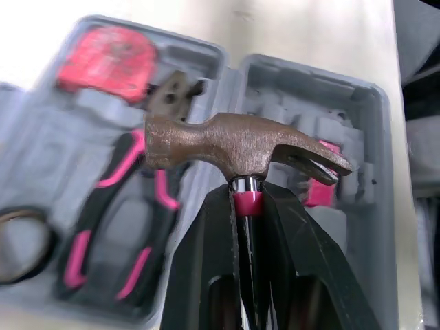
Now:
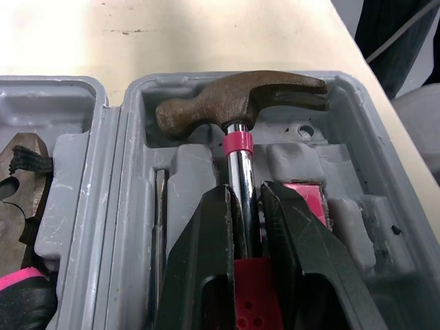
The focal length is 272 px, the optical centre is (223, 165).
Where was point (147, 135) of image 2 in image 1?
[247, 91]
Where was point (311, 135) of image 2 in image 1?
[344, 120]
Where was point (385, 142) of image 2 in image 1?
[386, 134]
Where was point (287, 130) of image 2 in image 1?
[330, 112]
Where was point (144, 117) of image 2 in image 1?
[248, 80]
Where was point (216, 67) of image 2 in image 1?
[294, 57]
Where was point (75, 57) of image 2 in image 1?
[203, 25]
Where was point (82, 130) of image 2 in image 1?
[209, 78]
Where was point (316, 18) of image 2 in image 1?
[377, 37]
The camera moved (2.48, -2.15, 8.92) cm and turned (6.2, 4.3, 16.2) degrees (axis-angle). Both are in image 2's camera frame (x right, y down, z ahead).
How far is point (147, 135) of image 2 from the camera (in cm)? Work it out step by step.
Match in image 1: (247, 91)
Lens distortion: small
Corrected for the turn = (247, 91) rotated by (-6.2, -4.3, -16.2) degrees = (209, 121)
Shift in x = 209 - 147 = 62 px
Pixels from centre = 209 - 223 = -14 px
Depth = (focal length * move right - pixels from centre * move ahead) / shift = (272 * 2.48 - (-14) * 8.92) / 62 = (674.56 - (-124.88)) / 62 = 799.44 / 62 = 12.9 cm
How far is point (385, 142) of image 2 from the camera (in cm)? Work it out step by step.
Match in image 1: (386, 134)
Lens distortion: small
Corrected for the turn = (386, 134) rotated by (-6.2, -4.3, -16.2) degrees = (347, 125)
Shift in x = 347 - 385 = -38 px
Pixels from centre = 347 - 223 = 124 px
Depth = (focal length * move right - pixels from centre * move ahead) / shift = (272 * 2.48 - 124 * 8.92) / (-38) = (674.56 - 1106.08) / (-38) = -431.52 / (-38) = 11.4 cm
